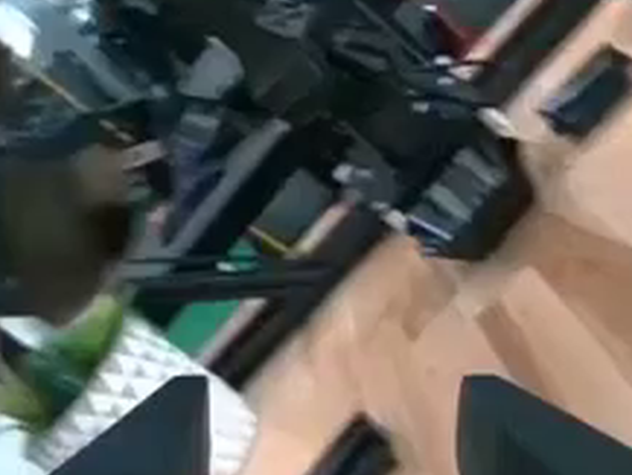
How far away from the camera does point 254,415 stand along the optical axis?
2.350 feet

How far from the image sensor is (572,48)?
699 millimetres

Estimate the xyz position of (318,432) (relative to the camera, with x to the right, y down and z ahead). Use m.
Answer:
(0.001, 0.125, 0.608)

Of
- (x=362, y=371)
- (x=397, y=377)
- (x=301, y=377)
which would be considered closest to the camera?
(x=397, y=377)

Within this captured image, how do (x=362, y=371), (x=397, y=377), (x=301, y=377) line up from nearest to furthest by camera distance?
(x=397, y=377) < (x=362, y=371) < (x=301, y=377)

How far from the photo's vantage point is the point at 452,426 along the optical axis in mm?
483

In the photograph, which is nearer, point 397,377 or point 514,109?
point 397,377

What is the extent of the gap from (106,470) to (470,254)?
0.514 meters

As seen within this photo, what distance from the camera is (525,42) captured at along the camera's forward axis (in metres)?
0.755

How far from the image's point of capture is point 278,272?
0.758 metres

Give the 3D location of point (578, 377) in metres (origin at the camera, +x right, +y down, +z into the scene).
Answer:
(0.115, 0.062, 0.426)

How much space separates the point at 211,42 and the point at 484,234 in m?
0.256

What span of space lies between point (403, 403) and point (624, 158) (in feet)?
0.596

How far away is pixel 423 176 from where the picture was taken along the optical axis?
2.385 feet

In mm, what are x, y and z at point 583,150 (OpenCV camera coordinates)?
(158, -52, 575)

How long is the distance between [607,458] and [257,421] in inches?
25.16

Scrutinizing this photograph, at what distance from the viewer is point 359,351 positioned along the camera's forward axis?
63.9 centimetres

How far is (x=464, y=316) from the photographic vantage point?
0.550 metres

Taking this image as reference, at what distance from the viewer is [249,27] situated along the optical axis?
2.251 ft

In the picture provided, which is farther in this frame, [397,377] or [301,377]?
[301,377]

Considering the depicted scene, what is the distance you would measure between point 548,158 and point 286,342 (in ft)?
0.902

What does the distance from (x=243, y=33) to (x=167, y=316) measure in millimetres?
246
